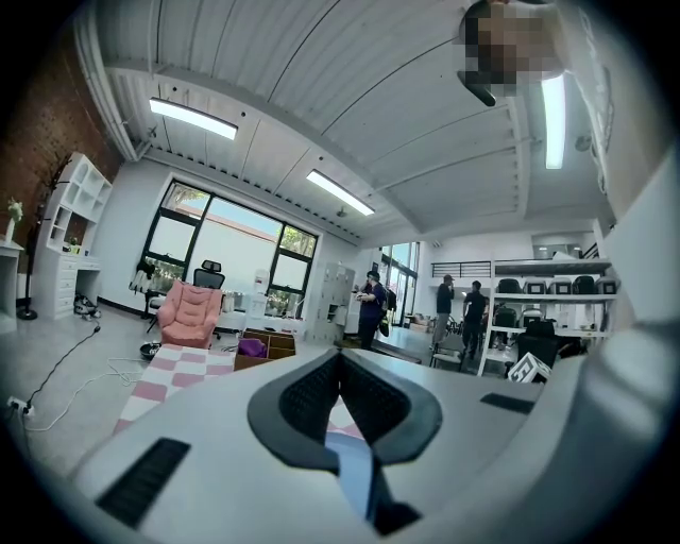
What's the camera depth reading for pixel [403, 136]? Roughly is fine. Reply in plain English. About 1.4 m from the camera.
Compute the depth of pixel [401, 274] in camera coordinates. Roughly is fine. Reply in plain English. 5.5 m, roughly.
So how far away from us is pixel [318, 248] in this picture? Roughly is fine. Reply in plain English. Estimated at 4.1 m.
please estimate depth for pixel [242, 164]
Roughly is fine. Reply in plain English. 2.2 m or so.
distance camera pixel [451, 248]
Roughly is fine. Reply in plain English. It's about 5.2 m away.
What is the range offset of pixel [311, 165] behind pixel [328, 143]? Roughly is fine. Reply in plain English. Around 0.5 m deeper.
